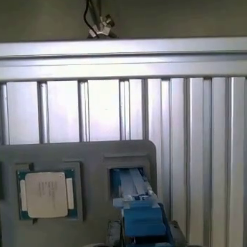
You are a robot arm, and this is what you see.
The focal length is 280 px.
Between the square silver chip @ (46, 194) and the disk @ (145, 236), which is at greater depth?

the square silver chip

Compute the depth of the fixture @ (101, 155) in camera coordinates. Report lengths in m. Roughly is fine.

0.26 m

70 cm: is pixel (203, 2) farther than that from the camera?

yes

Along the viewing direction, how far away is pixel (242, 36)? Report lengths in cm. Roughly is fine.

27 cm

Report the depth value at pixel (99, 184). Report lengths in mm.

265 mm

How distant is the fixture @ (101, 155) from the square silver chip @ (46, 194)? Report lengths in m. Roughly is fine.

0.06 m

